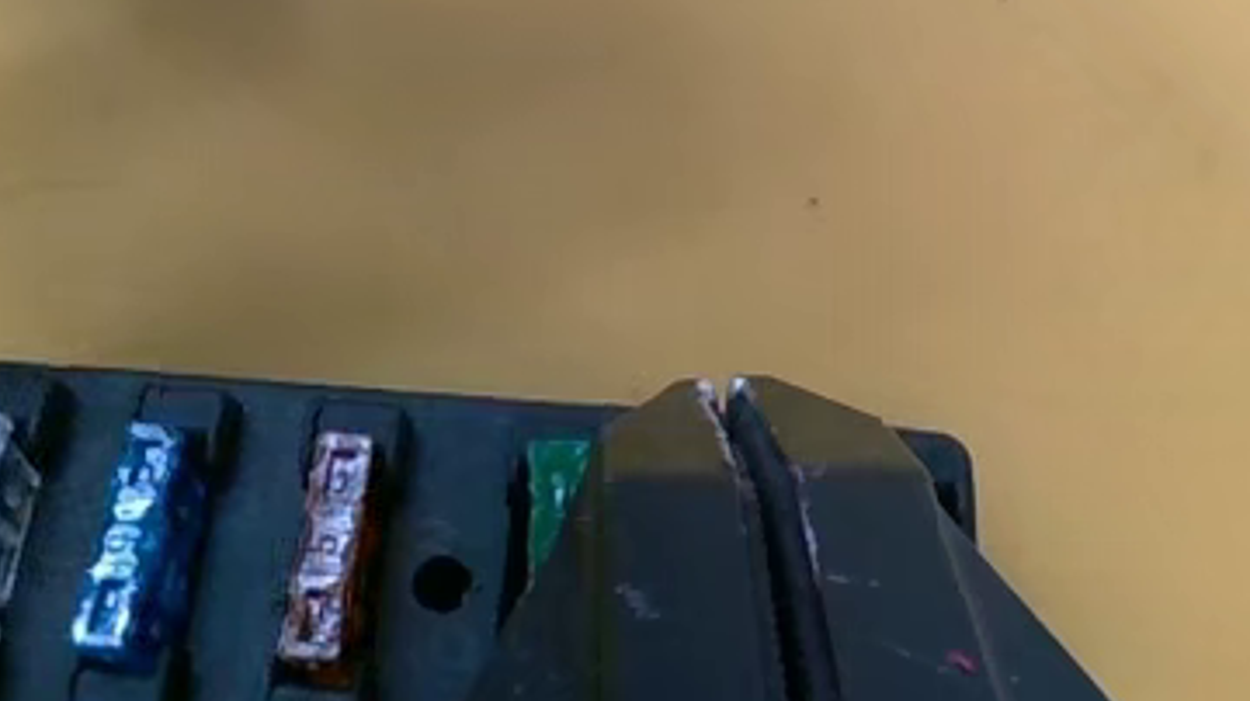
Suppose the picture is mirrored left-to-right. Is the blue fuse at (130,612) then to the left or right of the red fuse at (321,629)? Right
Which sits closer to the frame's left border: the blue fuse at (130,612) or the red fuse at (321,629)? The blue fuse
